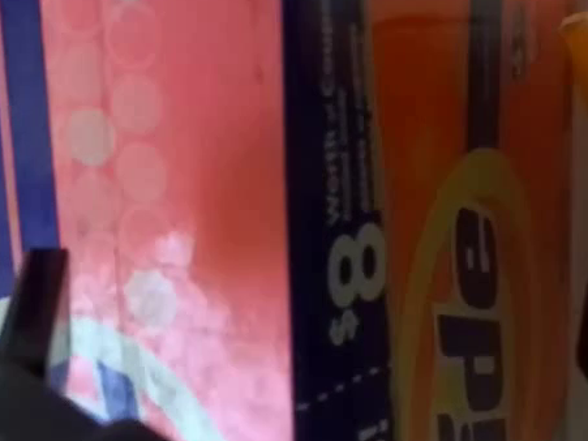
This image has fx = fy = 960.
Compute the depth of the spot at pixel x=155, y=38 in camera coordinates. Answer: about 16.4 centimeters
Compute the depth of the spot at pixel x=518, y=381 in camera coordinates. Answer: about 31.2 centimeters
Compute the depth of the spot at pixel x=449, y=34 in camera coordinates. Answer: about 23.9 centimeters
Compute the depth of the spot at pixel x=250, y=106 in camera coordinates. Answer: about 16.0 centimeters
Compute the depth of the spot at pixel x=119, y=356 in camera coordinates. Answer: about 18.3 centimeters
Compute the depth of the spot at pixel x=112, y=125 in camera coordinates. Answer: about 17.2 centimeters
